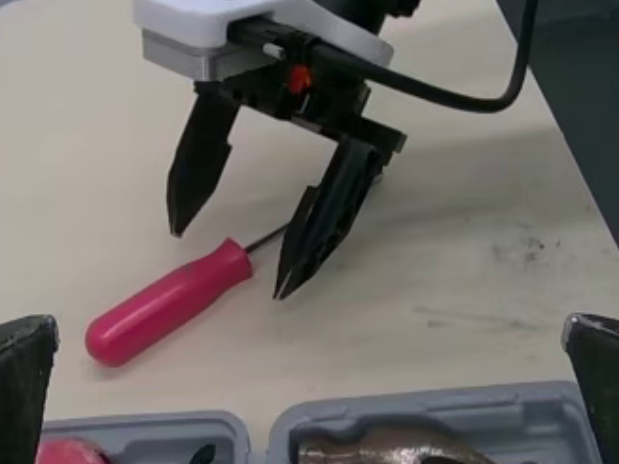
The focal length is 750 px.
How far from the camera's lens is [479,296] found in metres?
0.322

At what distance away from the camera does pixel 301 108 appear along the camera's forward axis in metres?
0.290

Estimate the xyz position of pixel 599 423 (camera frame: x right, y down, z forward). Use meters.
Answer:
(0.037, 0.024, 0.097)

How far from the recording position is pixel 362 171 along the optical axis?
0.308 meters

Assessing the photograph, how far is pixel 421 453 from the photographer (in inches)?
10.15

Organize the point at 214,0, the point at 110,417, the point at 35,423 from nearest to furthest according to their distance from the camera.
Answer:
the point at 35,423
the point at 214,0
the point at 110,417

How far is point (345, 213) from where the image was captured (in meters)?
0.315

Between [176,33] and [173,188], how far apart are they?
0.344 feet

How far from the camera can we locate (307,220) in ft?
1.023

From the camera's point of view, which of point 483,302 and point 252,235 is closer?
point 483,302

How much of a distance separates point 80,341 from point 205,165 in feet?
0.336

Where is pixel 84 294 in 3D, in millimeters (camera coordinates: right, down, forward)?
(-113, 31, 365)

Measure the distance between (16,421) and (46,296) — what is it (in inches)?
12.05

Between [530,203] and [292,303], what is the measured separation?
0.120 metres

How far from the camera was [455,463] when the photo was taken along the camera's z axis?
25.4 centimetres

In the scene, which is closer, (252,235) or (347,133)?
(347,133)

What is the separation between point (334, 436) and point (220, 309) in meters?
0.096

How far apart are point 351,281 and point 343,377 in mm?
51

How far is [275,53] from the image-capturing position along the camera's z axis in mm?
261

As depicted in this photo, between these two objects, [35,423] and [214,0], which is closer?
[35,423]

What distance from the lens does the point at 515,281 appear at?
0.324 metres

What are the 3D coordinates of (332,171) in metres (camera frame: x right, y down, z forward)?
(0.009, -0.025, 0.309)

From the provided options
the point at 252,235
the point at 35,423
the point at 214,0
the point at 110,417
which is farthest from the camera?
the point at 252,235
